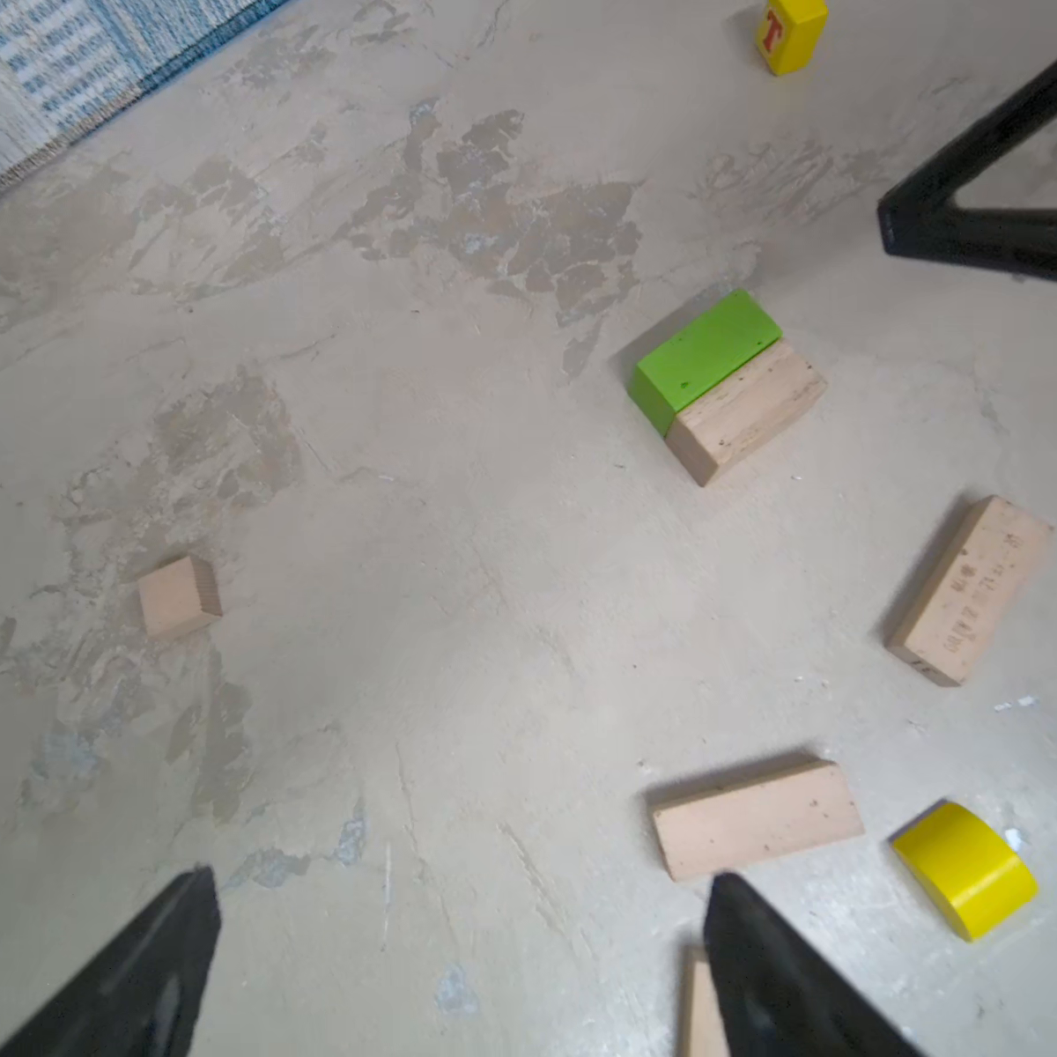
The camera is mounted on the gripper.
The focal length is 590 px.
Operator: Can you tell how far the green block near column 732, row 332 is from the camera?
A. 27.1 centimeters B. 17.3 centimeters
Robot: A
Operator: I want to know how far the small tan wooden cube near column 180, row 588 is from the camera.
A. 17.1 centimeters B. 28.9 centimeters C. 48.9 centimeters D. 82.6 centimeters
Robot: B
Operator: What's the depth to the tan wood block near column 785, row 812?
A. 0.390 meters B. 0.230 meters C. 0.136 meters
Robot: B
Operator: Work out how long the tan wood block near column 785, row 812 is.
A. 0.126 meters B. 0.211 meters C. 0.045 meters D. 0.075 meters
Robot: D
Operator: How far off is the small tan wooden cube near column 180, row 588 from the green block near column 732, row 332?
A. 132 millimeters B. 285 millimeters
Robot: B
